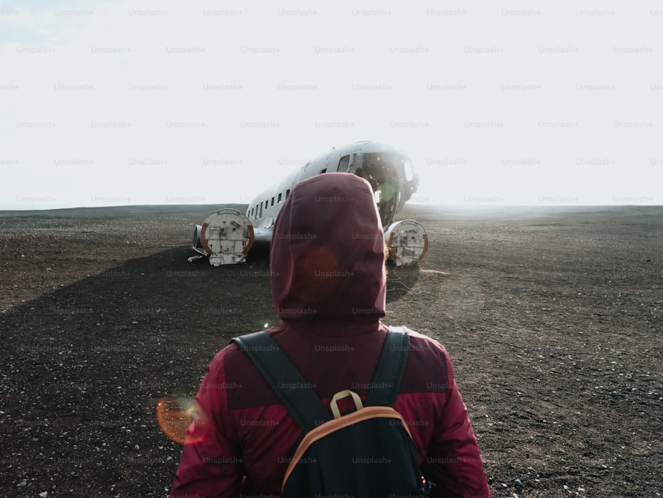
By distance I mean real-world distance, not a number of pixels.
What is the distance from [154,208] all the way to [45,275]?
56887 millimetres

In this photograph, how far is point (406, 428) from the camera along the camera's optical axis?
166 centimetres

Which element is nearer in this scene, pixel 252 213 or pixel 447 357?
pixel 447 357

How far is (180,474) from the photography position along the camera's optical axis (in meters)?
1.68

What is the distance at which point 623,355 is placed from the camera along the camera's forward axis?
7.69 m

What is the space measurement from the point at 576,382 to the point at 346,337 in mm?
6573

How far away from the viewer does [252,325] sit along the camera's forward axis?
917 centimetres

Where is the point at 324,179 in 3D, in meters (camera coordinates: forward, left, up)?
(1.86, 0.03, 0.32)

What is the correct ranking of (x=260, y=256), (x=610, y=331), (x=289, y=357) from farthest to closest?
(x=260, y=256)
(x=610, y=331)
(x=289, y=357)

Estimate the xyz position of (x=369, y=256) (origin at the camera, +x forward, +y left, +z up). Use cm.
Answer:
(176, -17, -3)

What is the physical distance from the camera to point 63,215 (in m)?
48.4

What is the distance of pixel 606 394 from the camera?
20.5 feet

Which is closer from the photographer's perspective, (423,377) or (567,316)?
(423,377)

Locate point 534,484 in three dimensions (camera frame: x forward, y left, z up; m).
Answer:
(4.33, -2.19, -2.54)

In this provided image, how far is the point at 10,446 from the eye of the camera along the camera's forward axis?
4680 millimetres

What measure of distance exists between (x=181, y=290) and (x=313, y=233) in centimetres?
1110

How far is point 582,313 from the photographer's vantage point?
411 inches

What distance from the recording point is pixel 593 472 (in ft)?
14.9

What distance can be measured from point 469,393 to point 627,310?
7.23 m

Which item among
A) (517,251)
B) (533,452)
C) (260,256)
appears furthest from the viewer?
(517,251)

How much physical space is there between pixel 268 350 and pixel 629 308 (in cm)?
1234

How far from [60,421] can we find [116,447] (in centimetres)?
105

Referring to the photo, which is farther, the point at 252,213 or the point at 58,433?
the point at 252,213
